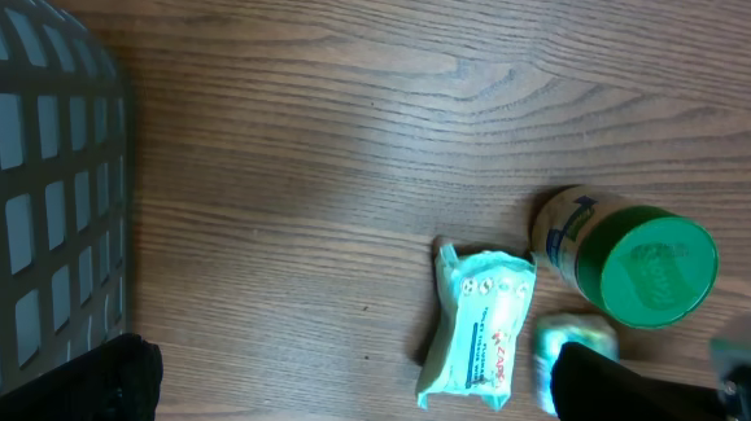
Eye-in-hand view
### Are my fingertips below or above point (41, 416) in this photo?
above

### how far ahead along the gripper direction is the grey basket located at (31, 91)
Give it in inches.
~3.1 in

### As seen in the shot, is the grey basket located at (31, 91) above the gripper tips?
yes

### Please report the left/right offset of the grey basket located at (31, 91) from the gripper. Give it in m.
0.111 m to the left

